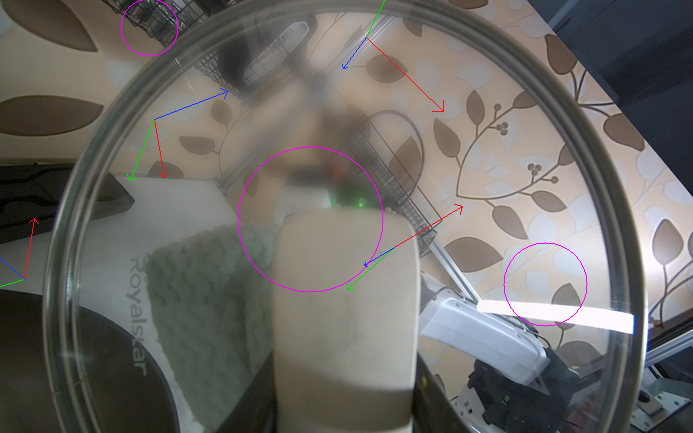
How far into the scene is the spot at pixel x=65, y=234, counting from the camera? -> 124mm
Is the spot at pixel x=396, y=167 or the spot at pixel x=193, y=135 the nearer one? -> the spot at pixel x=193, y=135
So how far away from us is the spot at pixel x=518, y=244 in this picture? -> 633mm
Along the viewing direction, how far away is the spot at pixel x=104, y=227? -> 399mm
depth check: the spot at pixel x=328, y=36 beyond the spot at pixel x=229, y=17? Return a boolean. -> true
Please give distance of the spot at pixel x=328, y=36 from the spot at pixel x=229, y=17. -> 589mm
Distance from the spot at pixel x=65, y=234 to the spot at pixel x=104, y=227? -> 376mm
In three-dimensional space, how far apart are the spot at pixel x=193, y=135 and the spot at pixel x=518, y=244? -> 846mm
